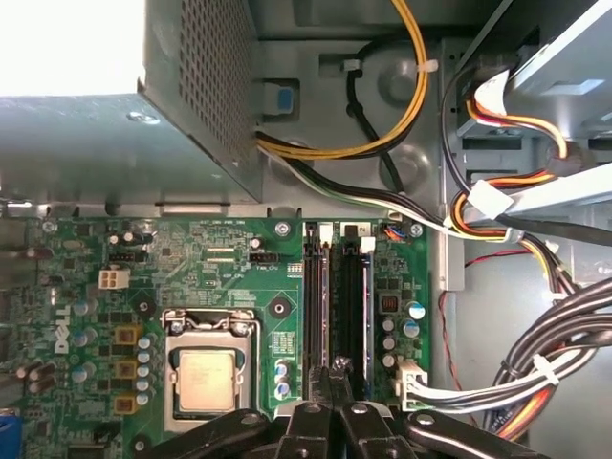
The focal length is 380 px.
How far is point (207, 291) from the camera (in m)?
0.207
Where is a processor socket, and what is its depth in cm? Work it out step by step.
Pixel: (206, 378)
Edges: (165, 371), (256, 368)
Size in the image = √((256 − 165)² + (371 − 368)²) = 91 px
Real size ≈ 4.8 cm
Depth = focal length × real size ÷ size in the image = 380 × 4.8 ÷ 91 = 20.0 cm
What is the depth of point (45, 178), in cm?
15.0
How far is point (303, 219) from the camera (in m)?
0.207
